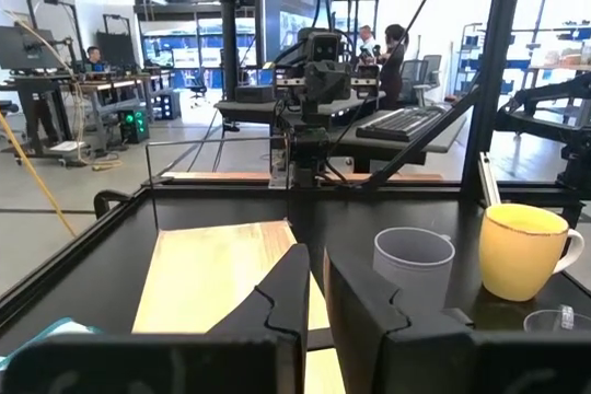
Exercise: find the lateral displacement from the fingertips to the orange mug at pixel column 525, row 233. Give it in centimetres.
Should be 26.3 cm right.
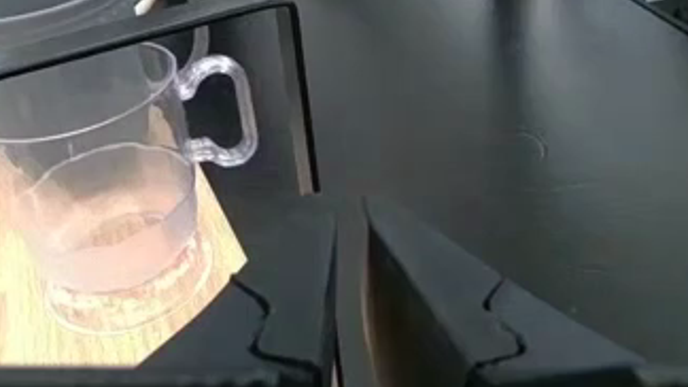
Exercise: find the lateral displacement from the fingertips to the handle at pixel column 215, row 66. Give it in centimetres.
Should be 3.5 cm left.
